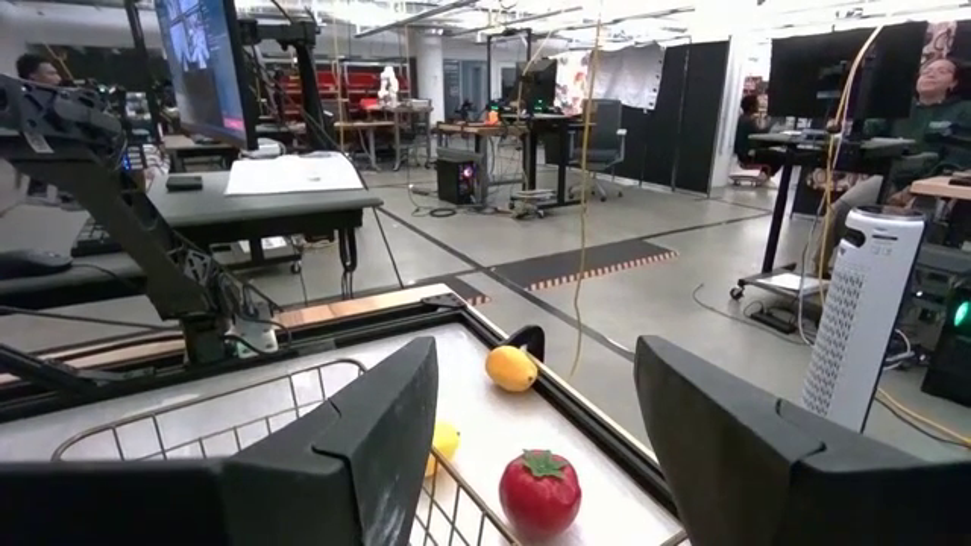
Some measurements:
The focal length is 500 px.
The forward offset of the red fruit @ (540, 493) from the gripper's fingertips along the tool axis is 22 centimetres.
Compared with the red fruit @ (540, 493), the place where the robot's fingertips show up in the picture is higher.
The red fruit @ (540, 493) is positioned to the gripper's right.
